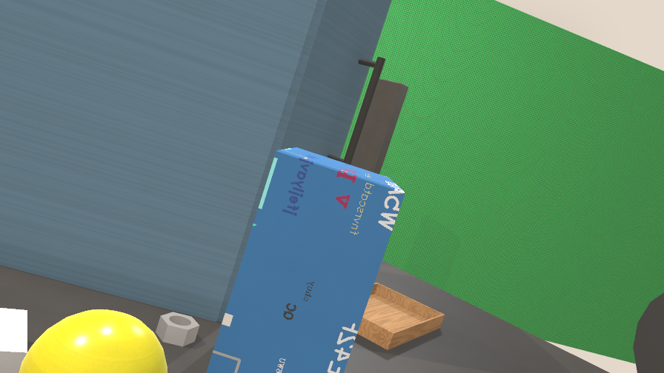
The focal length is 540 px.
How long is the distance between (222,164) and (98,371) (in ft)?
0.751

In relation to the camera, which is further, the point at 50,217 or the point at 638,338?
the point at 638,338

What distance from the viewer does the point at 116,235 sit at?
1.436ft

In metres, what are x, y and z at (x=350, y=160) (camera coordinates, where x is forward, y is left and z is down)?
(0.703, -0.025, -0.034)

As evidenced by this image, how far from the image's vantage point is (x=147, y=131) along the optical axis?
43.0 centimetres

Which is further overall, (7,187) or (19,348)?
(7,187)

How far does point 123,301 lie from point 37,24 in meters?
0.225

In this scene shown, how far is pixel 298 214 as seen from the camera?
26.2 centimetres

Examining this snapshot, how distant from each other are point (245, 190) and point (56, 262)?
0.162 m

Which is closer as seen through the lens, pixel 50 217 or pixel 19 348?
pixel 19 348

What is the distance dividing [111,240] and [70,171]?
0.209 ft

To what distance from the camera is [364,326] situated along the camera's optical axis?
53.8 centimetres

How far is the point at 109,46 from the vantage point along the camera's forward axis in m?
0.418

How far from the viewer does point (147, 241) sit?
1.447 feet

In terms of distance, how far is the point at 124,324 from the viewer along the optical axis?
255 millimetres

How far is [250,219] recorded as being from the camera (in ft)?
1.483

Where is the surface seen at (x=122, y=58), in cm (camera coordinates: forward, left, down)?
(42.0, 16.3, -10.0)

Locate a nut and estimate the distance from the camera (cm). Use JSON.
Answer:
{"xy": [177, 328], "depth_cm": 39.3}

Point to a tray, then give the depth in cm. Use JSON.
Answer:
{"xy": [396, 317], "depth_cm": 62.6}
